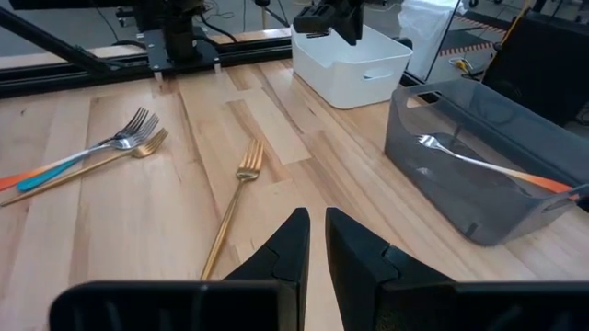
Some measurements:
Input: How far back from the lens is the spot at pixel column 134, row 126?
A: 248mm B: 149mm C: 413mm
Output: C
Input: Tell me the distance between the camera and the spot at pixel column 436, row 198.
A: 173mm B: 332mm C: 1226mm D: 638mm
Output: B
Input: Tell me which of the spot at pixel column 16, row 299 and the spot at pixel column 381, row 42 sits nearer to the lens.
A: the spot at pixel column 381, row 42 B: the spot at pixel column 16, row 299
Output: B
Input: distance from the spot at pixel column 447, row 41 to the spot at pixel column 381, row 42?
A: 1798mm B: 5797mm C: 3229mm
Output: C
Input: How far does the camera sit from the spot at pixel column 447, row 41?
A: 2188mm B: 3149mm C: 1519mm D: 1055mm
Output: B
